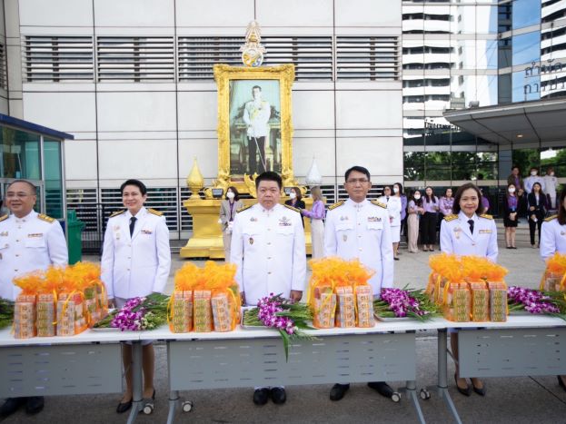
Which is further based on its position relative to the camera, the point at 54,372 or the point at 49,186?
the point at 49,186

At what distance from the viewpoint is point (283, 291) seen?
3543mm

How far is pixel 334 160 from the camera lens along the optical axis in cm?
1209

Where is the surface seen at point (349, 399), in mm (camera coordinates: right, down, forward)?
(554, 1566, 3349)

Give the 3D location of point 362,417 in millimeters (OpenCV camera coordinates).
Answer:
(612, 1569, 3069)

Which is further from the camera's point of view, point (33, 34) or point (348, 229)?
point (33, 34)

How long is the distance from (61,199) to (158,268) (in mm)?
5264

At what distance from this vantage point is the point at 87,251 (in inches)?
452

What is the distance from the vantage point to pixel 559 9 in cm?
1520

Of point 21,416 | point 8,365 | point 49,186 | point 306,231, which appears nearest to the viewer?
point 8,365

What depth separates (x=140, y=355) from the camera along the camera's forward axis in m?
2.94

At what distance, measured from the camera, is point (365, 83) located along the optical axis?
12.0 metres

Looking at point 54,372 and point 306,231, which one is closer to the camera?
point 54,372

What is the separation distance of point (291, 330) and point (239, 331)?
34 cm

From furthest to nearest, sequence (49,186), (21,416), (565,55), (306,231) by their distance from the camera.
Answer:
(565,55), (306,231), (49,186), (21,416)

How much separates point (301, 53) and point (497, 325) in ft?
35.5

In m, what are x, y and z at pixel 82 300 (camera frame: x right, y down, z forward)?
(-1.33, 0.58, 2.72)

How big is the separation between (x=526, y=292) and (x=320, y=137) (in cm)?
952

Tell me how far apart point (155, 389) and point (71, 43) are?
447 inches

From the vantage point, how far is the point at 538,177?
495 inches

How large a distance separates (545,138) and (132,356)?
18.2m

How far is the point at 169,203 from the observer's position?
1207 centimetres

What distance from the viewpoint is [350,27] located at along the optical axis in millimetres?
11956
